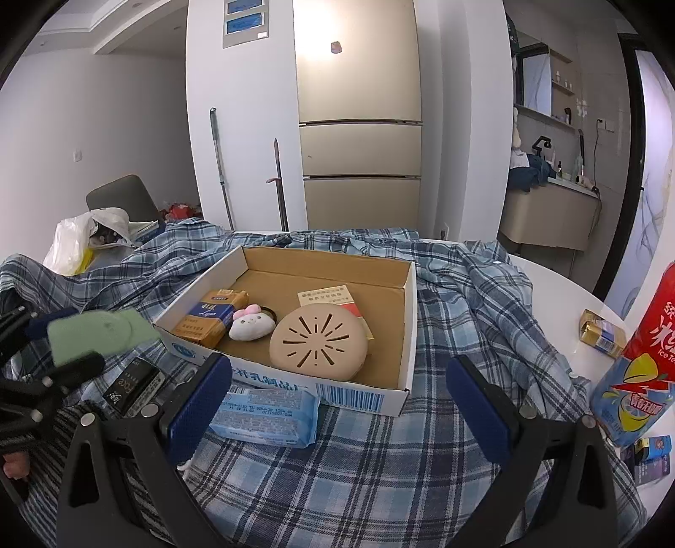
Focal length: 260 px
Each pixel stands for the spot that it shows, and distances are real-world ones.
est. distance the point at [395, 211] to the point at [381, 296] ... 91 centimetres
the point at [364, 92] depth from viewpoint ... 85 centimetres
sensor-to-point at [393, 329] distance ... 26 centimetres
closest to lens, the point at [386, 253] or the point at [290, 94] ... The point at [386, 253]
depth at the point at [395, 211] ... 113 centimetres
